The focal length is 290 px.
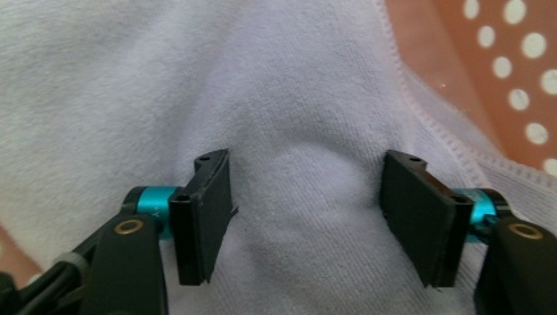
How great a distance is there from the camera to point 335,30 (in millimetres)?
119

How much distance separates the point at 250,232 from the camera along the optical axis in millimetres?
115

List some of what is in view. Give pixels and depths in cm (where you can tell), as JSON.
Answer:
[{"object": "pink perforated plastic basket", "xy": [519, 84]}, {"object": "pale lilac terry towel", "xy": [276, 99], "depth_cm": 11.4}]

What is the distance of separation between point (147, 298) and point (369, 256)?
0.255 feet

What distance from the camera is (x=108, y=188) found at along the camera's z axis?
0.11 m

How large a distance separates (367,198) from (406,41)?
9.5 cm

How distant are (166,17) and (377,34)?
0.303ft

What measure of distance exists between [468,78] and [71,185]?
0.629ft

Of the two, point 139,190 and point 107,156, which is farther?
point 107,156

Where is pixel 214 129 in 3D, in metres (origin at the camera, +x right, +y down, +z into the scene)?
(-0.026, -0.012, 0.116)

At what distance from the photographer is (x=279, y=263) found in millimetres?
109

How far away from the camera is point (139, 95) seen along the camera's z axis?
0.12 m

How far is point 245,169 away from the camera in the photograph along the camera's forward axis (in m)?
0.12

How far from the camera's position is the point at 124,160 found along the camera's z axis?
0.12 meters

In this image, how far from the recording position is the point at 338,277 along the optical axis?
10.0cm

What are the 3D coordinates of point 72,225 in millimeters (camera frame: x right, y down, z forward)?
(-82, 27, 113)

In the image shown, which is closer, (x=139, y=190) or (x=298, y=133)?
(x=139, y=190)
